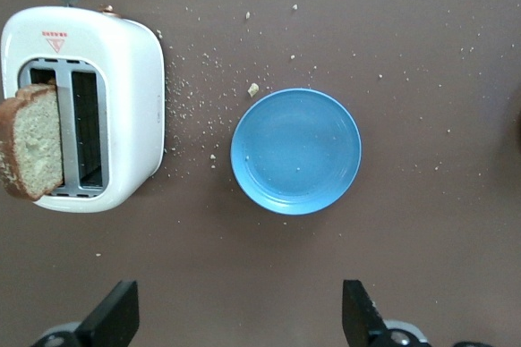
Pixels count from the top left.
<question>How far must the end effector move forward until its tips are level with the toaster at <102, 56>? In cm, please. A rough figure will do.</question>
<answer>20 cm</answer>
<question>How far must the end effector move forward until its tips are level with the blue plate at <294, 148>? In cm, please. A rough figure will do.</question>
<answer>38 cm</answer>
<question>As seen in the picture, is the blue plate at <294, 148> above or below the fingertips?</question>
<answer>above</answer>
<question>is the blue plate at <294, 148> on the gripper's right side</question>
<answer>yes</answer>
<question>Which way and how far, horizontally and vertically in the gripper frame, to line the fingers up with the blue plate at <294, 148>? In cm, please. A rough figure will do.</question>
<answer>6 cm right and 4 cm up</answer>
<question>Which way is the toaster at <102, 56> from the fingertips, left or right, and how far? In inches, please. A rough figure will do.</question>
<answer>6 in left</answer>
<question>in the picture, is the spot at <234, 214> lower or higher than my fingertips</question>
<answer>higher</answer>
